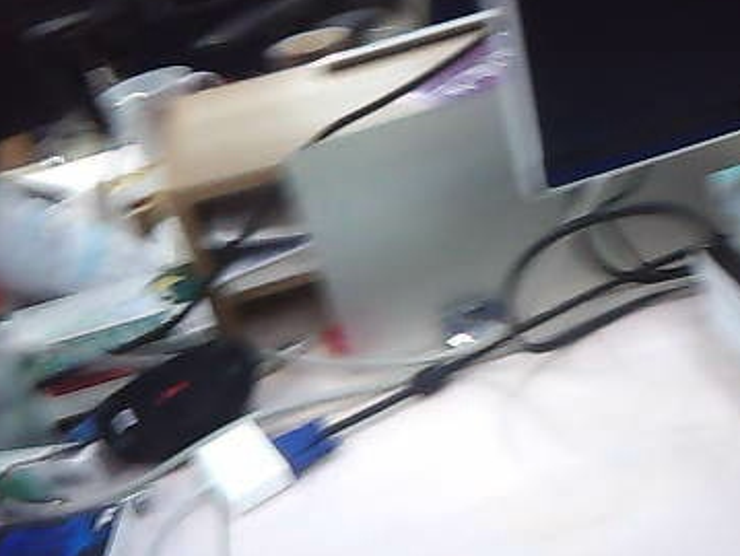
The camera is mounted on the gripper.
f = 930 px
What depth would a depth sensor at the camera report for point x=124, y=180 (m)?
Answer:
0.859 meters
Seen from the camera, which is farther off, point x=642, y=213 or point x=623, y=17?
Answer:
point x=642, y=213
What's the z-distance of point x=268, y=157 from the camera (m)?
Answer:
0.637 meters
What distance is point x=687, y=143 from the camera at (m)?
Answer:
0.401 meters
